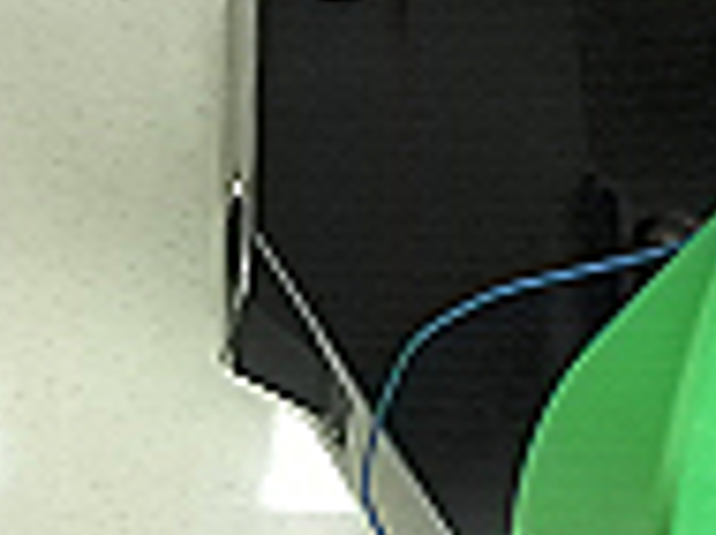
Distance of point x=358, y=244 from the lens?
436 mm
Depth reading at point x=275, y=94?
456 mm
Does the gap between the lens and point x=493, y=320 exceed 800 mm? (Y/N)
N
Along the viewing direction, how far away is point x=290, y=335?
447 mm
Out of point x=667, y=327 and point x=410, y=71, which one is the farther away?
point x=410, y=71
